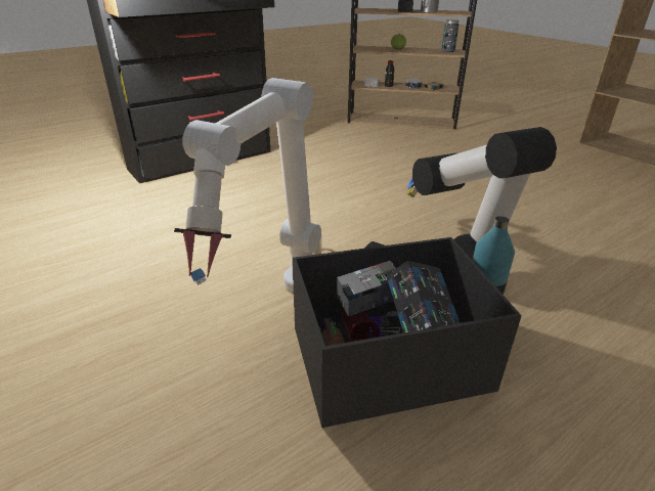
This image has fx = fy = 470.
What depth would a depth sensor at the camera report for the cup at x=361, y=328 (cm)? 111
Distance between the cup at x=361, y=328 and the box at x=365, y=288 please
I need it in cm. 15
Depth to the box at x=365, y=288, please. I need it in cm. 100
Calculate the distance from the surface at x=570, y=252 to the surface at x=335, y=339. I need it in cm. 90
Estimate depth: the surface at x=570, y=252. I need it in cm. 150
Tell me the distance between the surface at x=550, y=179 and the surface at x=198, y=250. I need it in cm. 147
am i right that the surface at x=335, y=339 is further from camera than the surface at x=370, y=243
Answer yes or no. no
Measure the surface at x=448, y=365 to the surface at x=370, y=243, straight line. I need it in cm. 64
